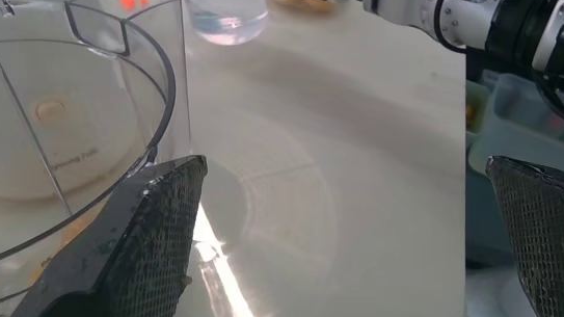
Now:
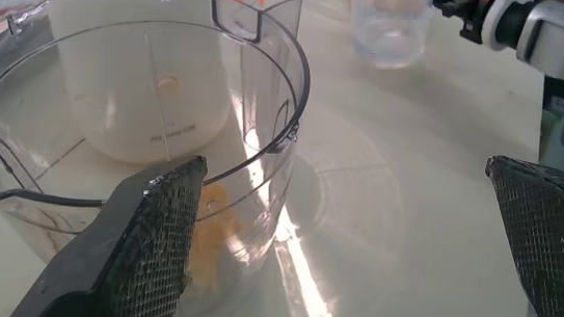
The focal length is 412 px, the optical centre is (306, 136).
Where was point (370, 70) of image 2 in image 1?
[291, 65]
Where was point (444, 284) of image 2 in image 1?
[381, 280]
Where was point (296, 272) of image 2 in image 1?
[225, 293]
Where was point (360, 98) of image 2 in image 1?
[283, 95]
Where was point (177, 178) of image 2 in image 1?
on the gripper
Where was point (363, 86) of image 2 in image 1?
[285, 83]
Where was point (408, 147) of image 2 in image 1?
[336, 141]
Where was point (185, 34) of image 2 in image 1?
[45, 53]
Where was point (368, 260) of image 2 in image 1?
[301, 267]
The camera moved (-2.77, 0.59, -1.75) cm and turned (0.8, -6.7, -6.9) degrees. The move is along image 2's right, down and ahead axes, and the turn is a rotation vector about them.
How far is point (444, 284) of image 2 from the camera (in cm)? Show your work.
Match in image 1: (381, 280)
Lens distortion: small
Without the rotation = (381, 280) rotated by (-0.8, 6.7, 6.9) degrees = (413, 302)
Disparity in x = 413 - 444 = -31 px
Pixels from centre = 413 - 306 = 107 px
Depth = (focal length * move right - pixels from centre * move ahead) / disparity = (412 * (-2.77) - 107 * (-1.75)) / (-31) = (-1141.24 - (-187.25)) / (-31) = -953.99 / (-31) = 30.8 cm
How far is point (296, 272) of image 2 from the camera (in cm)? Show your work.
Match in image 1: (225, 293)
Lens distortion: small
Without the rotation = (225, 293) rotated by (-0.8, 6.7, 6.9) degrees = (255, 289)
Disparity in x = 255 - 296 = -41 px
Pixels from centre = 255 - 306 = -51 px
Depth = (focal length * move right - pixels from centre * move ahead) / disparity = (412 * (-2.77) - (-51) * (-1.75)) / (-41) = (-1141.24 - 89.25) / (-41) = -1230.49 / (-41) = 30.0 cm
